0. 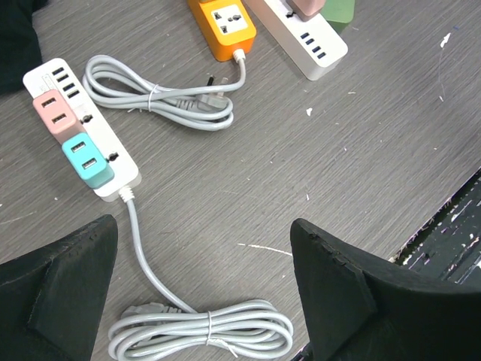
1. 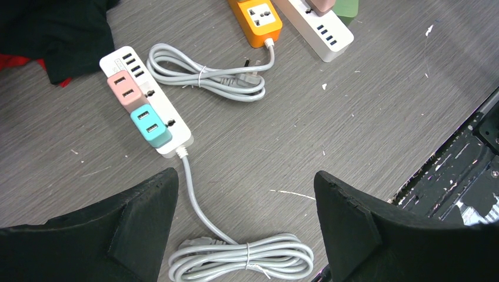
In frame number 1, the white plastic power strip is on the left.
